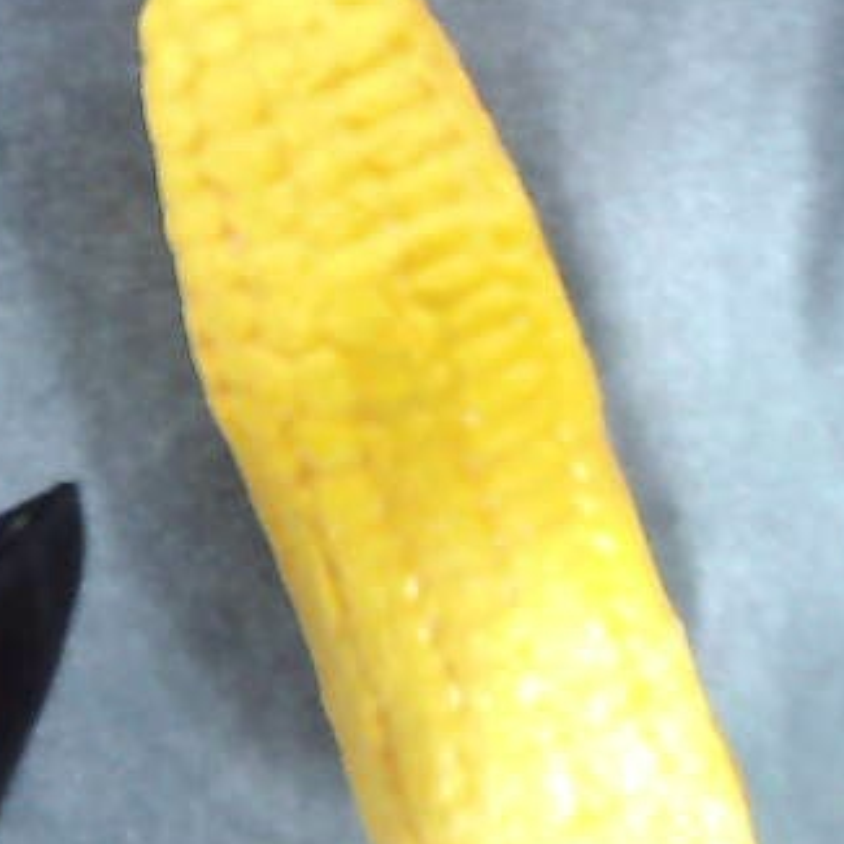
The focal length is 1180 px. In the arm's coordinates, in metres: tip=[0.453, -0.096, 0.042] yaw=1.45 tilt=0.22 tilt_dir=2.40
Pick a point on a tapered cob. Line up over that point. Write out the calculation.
Tapered cob: at (411, 434)
Where the gripper would land: (450, 433)
Error right in the image: about -0.008 m
Error up in the image: about 0.013 m
Image right, in the arm's axes = (cos(yaw), sin(yaw)) = (cos(1.45), sin(1.45)) = (0.121, 0.993)
Image up, in the arm's axes = (-sin(yaw), cos(yaw)) = (-0.993, 0.121)
Move = error right * image right + error up * image up = -0.008 * (0.121, 0.993) + 0.013 * (-0.993, 0.121) = (-0.014, -0.006) m
Target = tip + move = (0.453, -0.096) + (-0.014, -0.006) = (0.439, -0.102) m
Distance to move = sqrt((-0.014)^2 + (-0.006)^2) = 0.015 m
Lined up already (within 0.02 m)? 0.015 < 0.02, so yes
